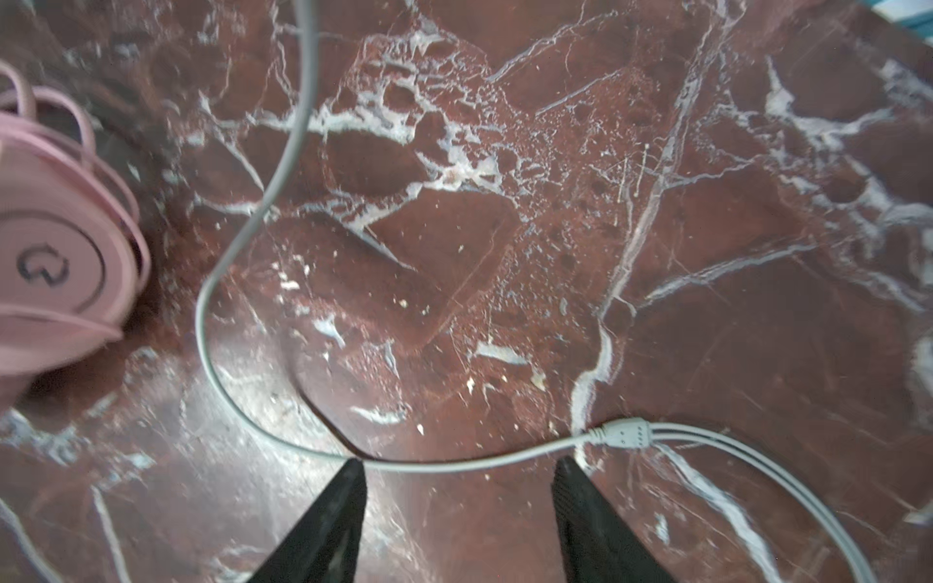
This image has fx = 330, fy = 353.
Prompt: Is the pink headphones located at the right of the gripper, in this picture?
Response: No.

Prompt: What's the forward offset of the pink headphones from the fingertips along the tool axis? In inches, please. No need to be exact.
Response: 4

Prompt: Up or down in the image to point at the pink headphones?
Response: up

